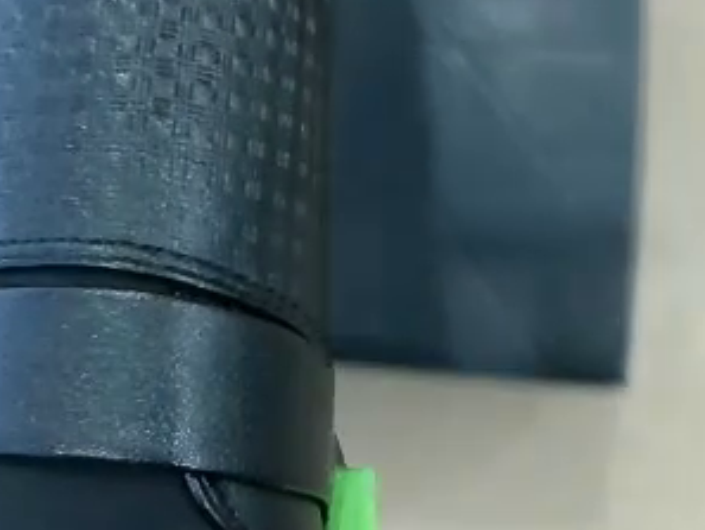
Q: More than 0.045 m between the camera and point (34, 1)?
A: yes
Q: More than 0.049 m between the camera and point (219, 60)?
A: yes
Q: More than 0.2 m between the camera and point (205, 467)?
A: no
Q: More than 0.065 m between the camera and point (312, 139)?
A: yes
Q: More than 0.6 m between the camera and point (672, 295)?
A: no
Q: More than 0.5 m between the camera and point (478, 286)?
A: no
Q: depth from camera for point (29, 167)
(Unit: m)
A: 0.103 m or so.
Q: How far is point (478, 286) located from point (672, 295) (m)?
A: Just about 0.103 m.
